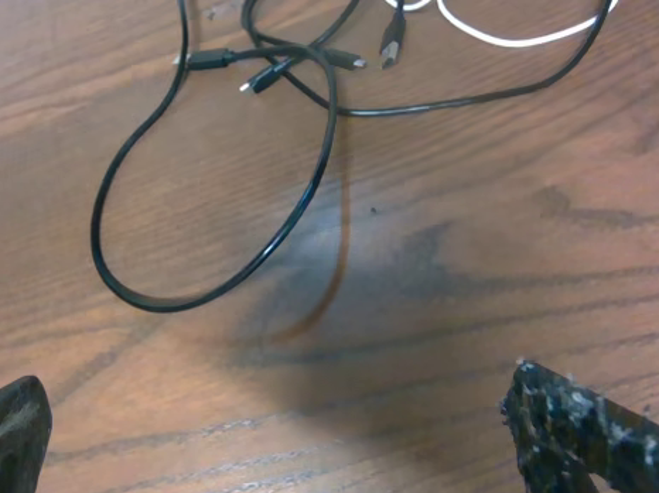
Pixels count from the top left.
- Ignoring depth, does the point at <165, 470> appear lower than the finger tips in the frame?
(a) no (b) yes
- b
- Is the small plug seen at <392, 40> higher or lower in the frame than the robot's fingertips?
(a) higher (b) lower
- a
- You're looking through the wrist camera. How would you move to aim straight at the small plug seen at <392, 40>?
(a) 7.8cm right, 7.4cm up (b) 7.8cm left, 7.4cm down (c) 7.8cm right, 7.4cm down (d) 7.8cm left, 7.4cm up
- a
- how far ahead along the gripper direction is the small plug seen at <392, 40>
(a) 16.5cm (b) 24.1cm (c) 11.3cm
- b
